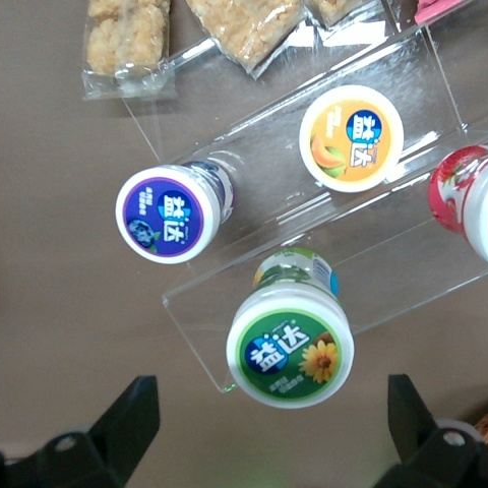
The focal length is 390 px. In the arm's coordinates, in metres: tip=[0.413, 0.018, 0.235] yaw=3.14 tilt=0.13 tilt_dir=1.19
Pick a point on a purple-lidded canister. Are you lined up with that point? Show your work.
Purple-lidded canister: pixel (168, 214)
Where the gripper would land: (280, 362)
Gap right in the image: about -0.066 m
Gap up in the image: about 0.055 m
Image right, in the arm's axes = (cos(yaw), sin(yaw)) = (cos(3.14), sin(3.14)) = (-1.000, 0.002)
Image up, in the arm's axes = (-sin(yaw), cos(yaw)) = (-0.002, -1.000)
Move = gap right * image right + gap up * image up = -0.066 * (-1.000, 0.002) + 0.055 * (-0.002, -1.000) = (0.066, -0.055) m
New position = tip + move = (0.413, 0.018) + (0.066, -0.055) = (0.479, -0.037) m
Distance to move = sqrt(0.066^2 + (-0.055)^2) = 0.086 m
Lined up (within 0.02 m)? 0.086 >= 0.02, so no
